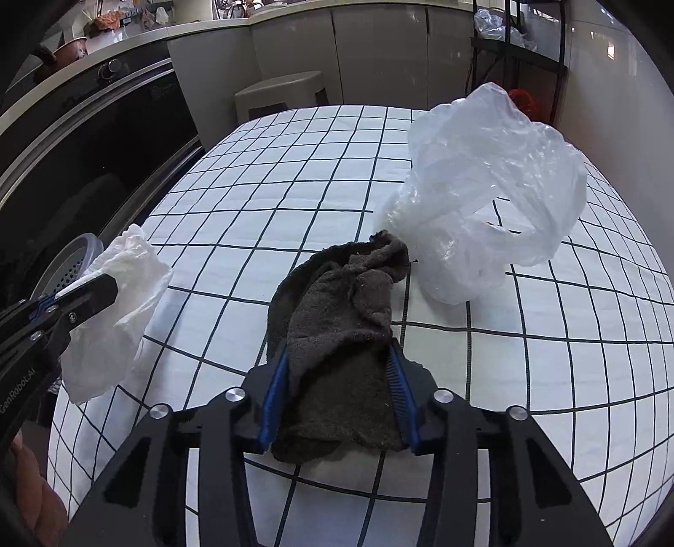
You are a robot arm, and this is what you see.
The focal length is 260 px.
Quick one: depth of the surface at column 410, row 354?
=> 13.1 cm.
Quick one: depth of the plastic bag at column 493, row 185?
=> 7.8 cm.
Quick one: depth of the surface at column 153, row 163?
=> 49.2 cm.
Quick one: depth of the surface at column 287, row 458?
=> 9.7 cm.
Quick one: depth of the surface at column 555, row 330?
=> 12.2 cm.
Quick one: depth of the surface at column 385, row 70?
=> 73.6 cm.
